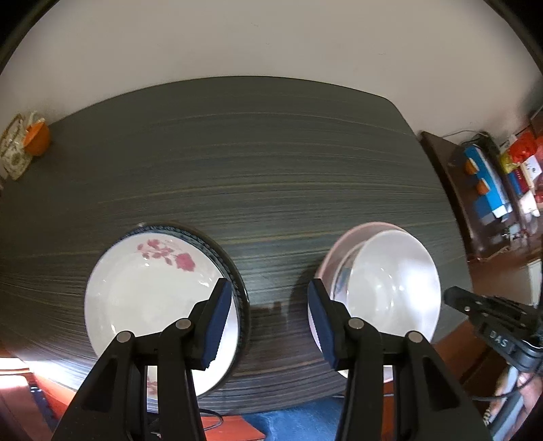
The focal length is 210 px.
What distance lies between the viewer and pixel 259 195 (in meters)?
0.263

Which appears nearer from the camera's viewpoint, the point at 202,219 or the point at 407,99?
the point at 202,219

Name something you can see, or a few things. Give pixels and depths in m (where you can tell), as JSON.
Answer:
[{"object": "white bowl", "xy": [393, 288], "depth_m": 0.177}, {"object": "dark striped table", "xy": [271, 162], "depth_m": 0.285}, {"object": "blue-rimmed plate", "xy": [217, 250], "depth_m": 0.205}, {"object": "pink bowl", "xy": [342, 245], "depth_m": 0.153}, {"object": "patterned box", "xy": [14, 153]}, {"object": "orange cup", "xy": [38, 136]}]

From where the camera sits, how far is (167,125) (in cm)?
28.7

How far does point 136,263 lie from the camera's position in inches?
7.39

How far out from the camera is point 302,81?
0.389 meters

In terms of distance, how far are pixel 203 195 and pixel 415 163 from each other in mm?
416

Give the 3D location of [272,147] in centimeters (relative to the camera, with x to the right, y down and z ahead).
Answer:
(0.0, -12.5, 29.6)

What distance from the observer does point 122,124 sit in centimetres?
27.9

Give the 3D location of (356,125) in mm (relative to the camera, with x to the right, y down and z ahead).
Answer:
(168, -209, 354)

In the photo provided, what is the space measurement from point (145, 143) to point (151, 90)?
7.21 inches

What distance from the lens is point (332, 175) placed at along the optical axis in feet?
0.965

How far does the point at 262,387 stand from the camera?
0.597ft

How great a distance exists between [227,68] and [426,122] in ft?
2.124

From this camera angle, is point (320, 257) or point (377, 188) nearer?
point (320, 257)

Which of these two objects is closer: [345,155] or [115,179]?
[115,179]

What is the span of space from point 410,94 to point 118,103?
2.480 ft

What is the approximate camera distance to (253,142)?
29.4cm
